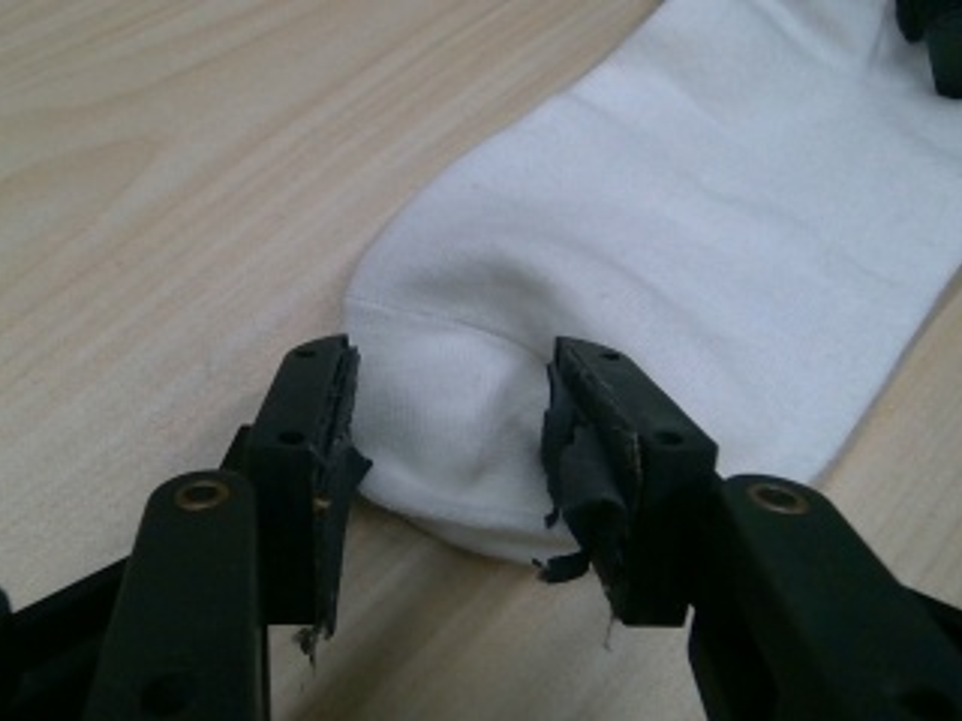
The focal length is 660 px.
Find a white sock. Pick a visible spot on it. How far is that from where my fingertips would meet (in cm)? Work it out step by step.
Where the fingertips would meet: at (452, 404), depth ≈ 11.4 cm
White sock: at (723, 217), depth ≈ 12.3 cm
Forward = object depth - fingertip depth = 12.3 - 11.4 = 0.9 cm
Right of the fingertips ≈ 5.2 cm
Down from the fingertips ≈ -3.5 cm
Straight-line distance = sqrt(forward^2 + right^2 + down^2) = sqrt(0.9^2 + 5.2^2 + (-3.5)^2) = 6.3 cm
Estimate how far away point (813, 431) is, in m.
0.101
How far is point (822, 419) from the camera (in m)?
0.102
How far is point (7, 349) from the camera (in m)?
0.116
